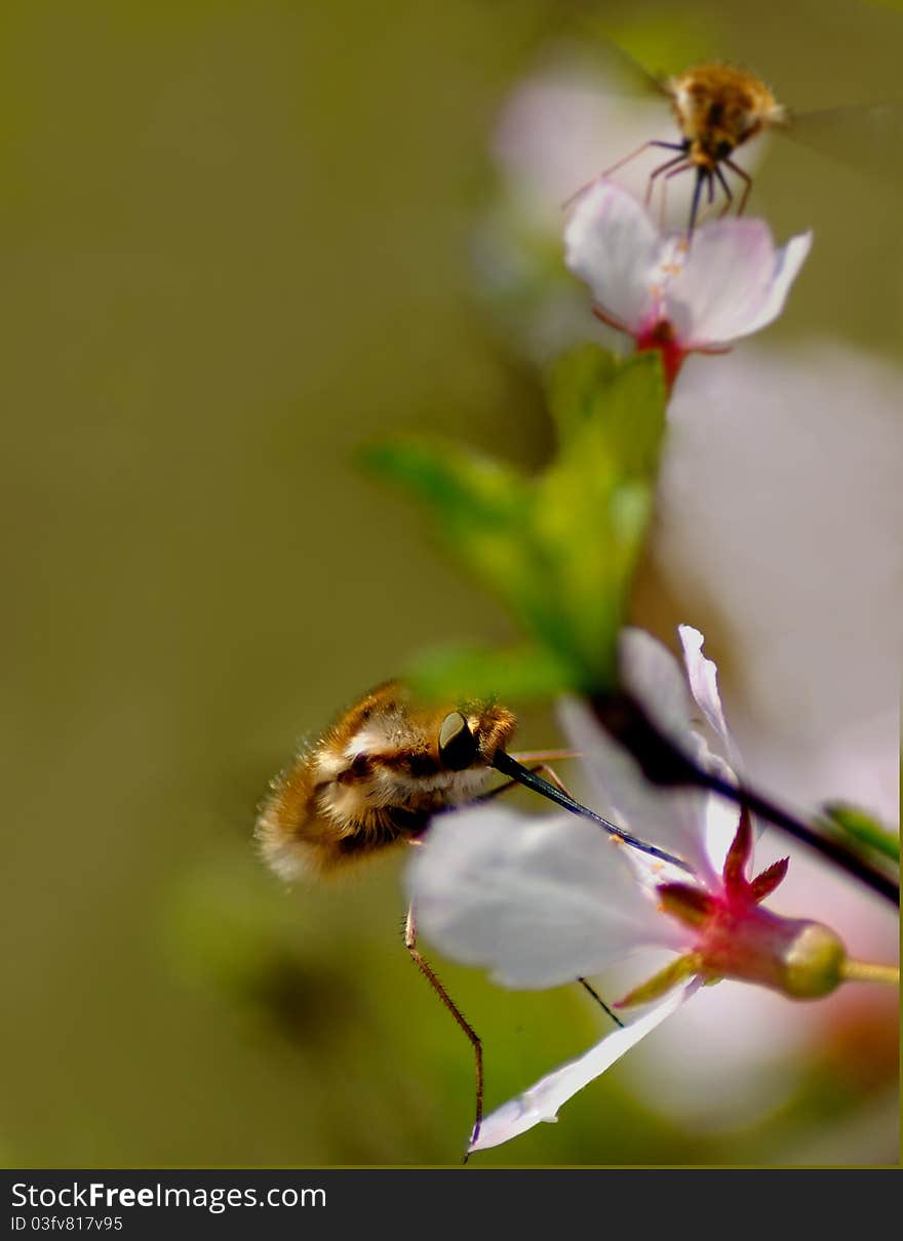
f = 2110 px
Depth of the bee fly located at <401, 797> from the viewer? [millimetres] It's 84 mm away.
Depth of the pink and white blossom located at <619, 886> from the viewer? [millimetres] It's 68 mm away.
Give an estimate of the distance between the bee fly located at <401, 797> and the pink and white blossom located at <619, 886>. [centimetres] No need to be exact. approx 2 cm
